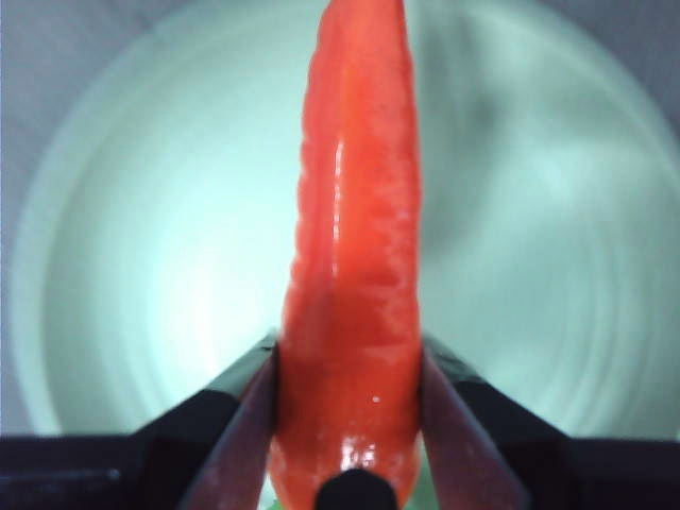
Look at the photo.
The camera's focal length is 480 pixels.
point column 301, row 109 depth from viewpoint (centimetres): 16.2
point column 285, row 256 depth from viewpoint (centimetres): 16.2
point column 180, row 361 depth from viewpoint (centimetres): 16.5
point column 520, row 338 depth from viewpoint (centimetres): 16.1
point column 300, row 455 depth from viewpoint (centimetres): 11.2
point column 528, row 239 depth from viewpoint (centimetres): 16.0
